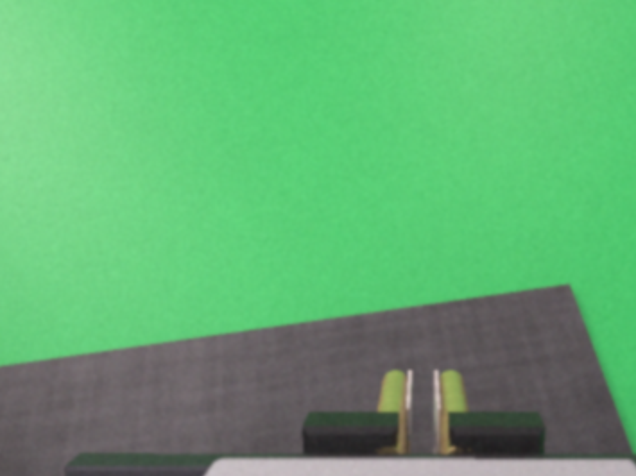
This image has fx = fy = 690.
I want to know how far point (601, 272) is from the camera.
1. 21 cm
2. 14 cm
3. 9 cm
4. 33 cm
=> 1
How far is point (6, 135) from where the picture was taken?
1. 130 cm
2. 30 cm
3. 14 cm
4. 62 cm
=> 2
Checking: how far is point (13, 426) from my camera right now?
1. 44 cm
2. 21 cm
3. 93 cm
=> 2
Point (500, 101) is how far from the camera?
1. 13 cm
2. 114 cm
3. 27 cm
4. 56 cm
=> 3
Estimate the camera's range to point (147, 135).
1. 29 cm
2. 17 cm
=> 1
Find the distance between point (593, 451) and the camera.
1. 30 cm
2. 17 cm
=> 2
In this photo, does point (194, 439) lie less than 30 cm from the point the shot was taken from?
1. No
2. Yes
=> 2
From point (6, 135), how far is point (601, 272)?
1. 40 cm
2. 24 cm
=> 2
